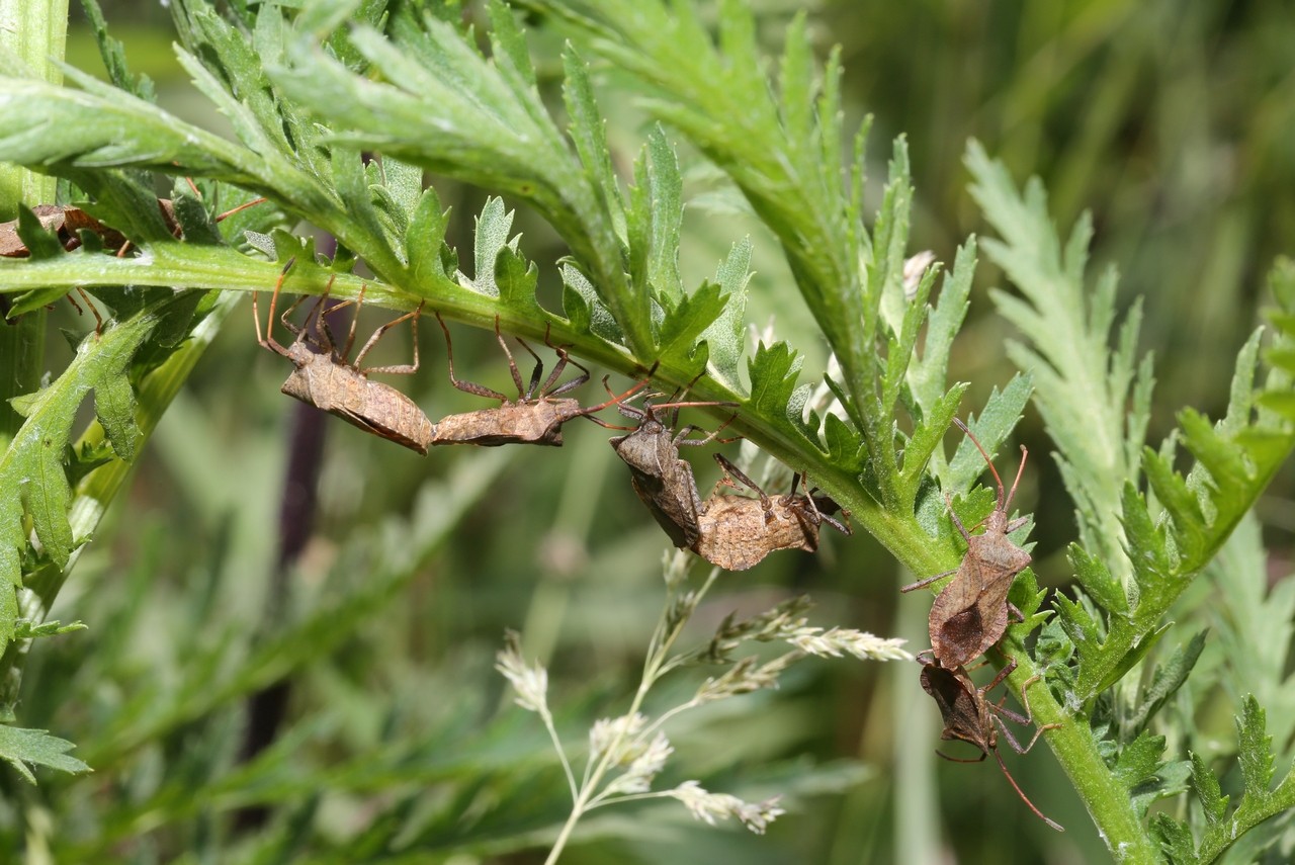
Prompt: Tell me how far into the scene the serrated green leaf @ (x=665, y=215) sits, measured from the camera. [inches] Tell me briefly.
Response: From the lens, the serrated green leaf @ (x=665, y=215) is about 4.9 inches away.

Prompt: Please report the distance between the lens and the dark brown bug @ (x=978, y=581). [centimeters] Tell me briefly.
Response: The dark brown bug @ (x=978, y=581) lies at roughly 13.0 centimeters from the camera.

